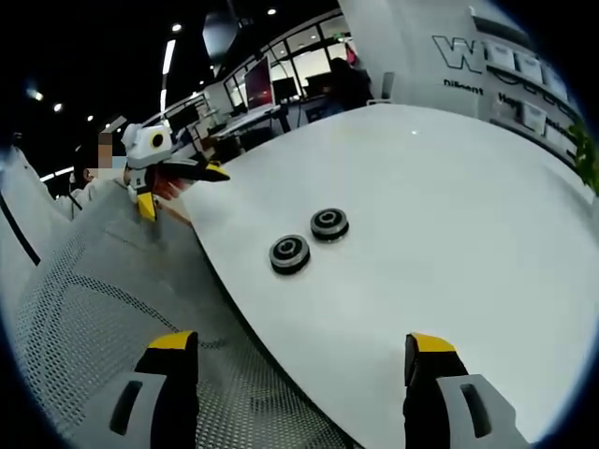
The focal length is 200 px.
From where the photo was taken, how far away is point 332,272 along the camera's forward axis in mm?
192

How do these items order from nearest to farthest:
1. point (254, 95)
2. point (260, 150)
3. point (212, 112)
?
point (260, 150), point (254, 95), point (212, 112)

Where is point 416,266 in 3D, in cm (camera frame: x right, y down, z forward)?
(11.1, 2.7, 17.0)

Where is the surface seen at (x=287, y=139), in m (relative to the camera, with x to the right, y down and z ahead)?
(-0.048, -0.331, 0.609)

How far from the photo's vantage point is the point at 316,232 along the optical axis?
0.22 meters

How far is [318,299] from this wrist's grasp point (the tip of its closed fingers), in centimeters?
5.0

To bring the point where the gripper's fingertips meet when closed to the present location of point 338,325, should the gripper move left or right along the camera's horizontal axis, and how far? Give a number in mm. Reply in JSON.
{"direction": "right", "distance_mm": 26}

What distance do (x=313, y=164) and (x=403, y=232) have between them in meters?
0.26

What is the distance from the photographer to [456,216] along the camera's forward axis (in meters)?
0.20

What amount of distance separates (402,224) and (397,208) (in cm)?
3.3

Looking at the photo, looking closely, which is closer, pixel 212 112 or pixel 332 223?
pixel 332 223

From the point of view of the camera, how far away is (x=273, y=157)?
0.49m

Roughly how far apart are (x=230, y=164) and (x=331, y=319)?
0.58 meters

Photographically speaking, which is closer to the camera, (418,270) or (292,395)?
(292,395)

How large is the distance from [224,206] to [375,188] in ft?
0.90

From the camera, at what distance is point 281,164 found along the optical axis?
0.44 metres

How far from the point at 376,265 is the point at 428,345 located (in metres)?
0.11

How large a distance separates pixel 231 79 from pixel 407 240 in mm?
5305

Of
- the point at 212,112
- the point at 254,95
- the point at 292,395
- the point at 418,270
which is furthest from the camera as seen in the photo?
the point at 212,112

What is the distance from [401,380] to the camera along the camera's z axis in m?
0.10

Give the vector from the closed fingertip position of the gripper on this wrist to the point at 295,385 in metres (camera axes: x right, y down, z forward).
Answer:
(-0.009, 0.056, 0.000)

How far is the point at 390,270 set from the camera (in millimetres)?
175

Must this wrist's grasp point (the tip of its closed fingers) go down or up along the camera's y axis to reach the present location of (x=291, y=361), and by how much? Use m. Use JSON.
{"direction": "down", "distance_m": 0.037}

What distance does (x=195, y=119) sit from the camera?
8.751ft

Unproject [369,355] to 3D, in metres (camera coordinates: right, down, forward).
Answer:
(0.051, 0.090, 0.126)

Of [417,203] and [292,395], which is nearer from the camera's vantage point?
[292,395]

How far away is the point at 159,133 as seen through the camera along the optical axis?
0.22m
